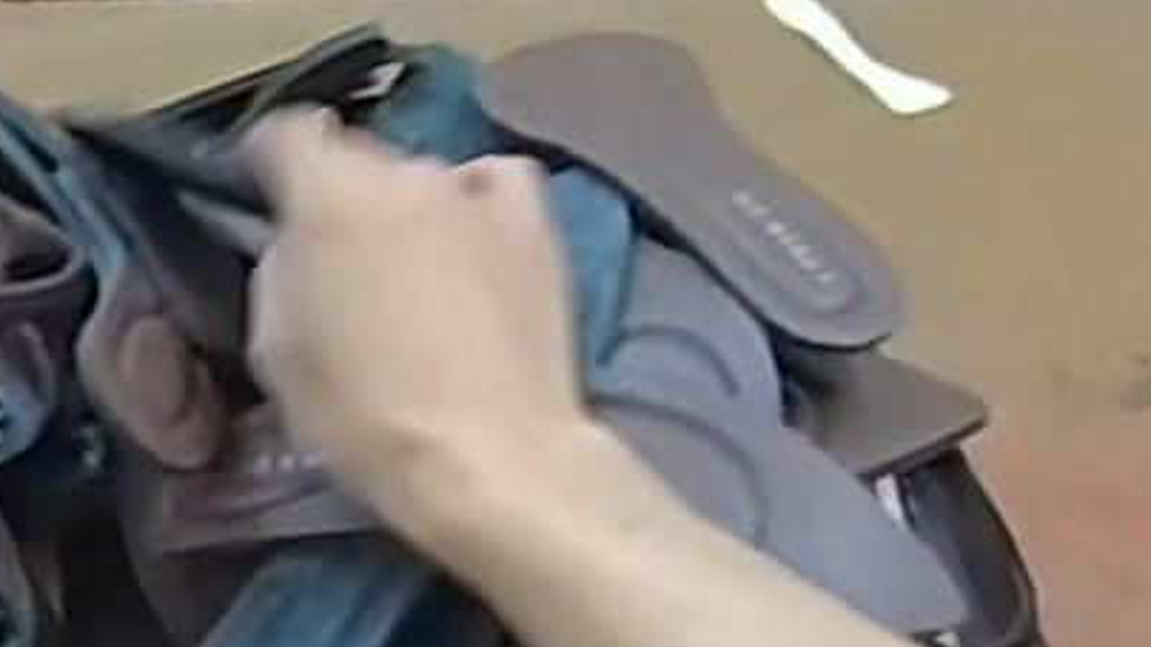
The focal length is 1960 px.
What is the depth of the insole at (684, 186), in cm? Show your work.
Edge pixels: (516, 50), (897, 332)
True size: about 16.2 cm
Apparent size = sqrt((897 - 516)^2 + (332 - 50)^2) = 474 px
Depth = focal length * true size / apparent size = 1960 * 16.2 / 474 = 67.0 cm
